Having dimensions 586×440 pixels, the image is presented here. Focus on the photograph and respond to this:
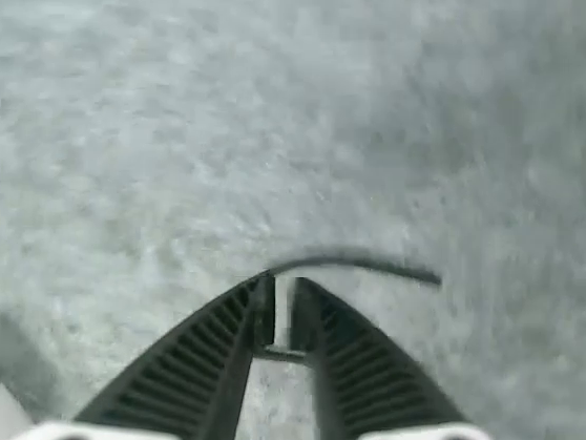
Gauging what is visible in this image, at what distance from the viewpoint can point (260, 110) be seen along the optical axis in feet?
0.53

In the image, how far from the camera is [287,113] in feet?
0.53

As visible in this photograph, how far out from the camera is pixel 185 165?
16.8 centimetres

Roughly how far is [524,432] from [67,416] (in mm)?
178

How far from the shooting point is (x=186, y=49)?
0.524 feet

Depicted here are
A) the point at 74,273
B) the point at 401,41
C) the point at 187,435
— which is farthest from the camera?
the point at 74,273

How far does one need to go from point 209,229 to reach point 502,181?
105mm

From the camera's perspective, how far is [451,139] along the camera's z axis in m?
0.16

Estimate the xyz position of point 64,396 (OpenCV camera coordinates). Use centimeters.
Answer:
(-8.9, 6.9, 19.1)

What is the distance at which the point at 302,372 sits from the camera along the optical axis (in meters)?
0.18

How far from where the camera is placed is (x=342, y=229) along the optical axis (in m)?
0.17

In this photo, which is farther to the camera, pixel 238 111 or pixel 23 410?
pixel 23 410

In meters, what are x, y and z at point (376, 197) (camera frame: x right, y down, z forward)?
(0.030, -0.008, 0.166)

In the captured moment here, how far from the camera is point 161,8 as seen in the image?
15.7cm

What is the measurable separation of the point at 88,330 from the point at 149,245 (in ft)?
0.14

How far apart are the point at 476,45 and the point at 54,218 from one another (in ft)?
0.52
